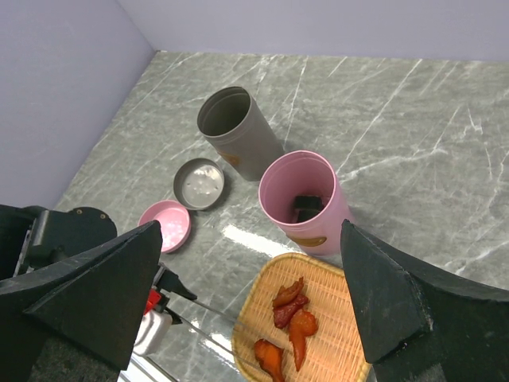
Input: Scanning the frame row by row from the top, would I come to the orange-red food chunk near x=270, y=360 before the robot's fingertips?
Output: No
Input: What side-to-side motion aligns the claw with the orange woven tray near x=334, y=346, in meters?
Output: 0.109 meters to the right
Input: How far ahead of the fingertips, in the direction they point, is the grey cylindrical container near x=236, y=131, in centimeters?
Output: About 30.5 centimeters
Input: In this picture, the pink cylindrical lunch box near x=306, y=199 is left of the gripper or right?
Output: Right
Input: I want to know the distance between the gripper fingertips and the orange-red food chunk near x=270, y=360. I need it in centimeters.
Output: About 36.1 centimeters
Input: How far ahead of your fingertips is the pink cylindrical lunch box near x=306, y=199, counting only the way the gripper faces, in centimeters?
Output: About 23.4 centimeters
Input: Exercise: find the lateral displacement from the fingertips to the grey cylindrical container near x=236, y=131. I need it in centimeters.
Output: 3.5 centimeters to the left
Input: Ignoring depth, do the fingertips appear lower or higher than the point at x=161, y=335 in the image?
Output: Higher
